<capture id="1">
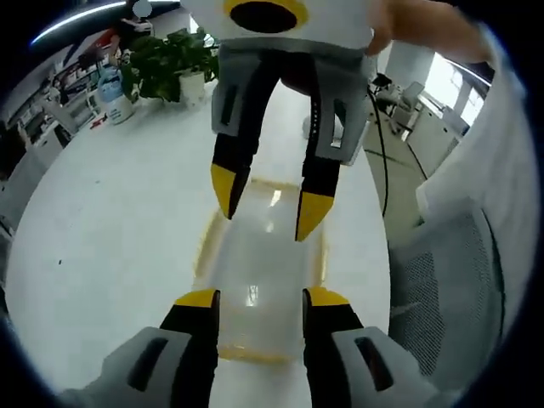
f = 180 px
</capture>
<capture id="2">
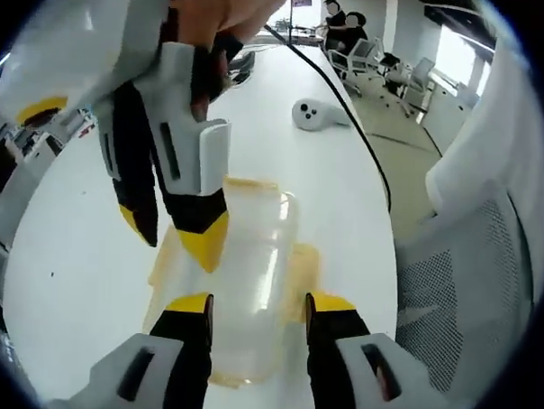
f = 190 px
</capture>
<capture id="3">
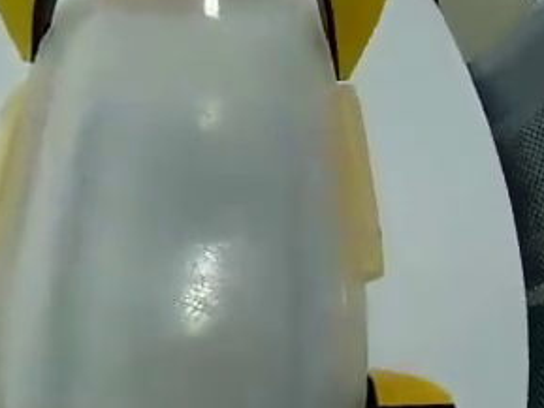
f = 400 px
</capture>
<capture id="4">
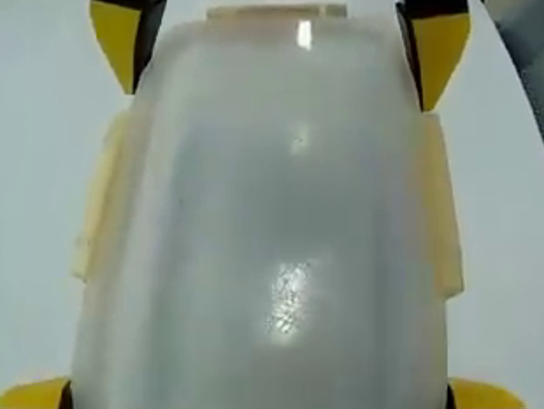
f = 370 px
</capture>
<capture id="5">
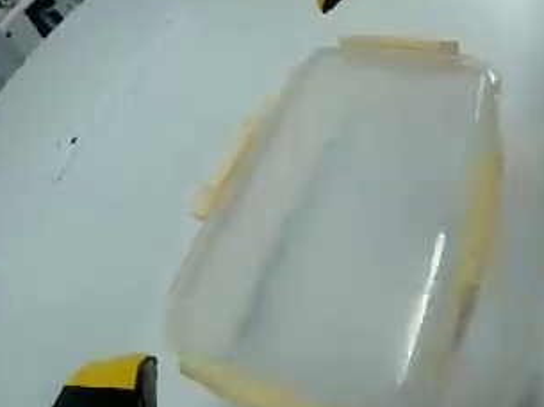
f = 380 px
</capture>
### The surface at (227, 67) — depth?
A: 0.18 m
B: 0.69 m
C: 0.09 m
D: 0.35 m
D: 0.35 m

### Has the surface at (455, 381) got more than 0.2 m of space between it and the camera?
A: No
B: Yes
A: No

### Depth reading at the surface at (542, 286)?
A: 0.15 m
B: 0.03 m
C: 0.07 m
A: 0.15 m

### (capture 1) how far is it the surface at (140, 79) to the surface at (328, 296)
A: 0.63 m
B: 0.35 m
A: 0.63 m

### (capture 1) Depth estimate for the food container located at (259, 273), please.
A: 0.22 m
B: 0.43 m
A: 0.22 m

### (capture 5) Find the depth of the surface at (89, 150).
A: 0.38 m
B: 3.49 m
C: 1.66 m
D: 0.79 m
A: 0.38 m

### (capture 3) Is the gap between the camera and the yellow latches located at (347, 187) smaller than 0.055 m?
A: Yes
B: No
B: No

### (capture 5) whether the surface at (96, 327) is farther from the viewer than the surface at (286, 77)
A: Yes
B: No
B: No

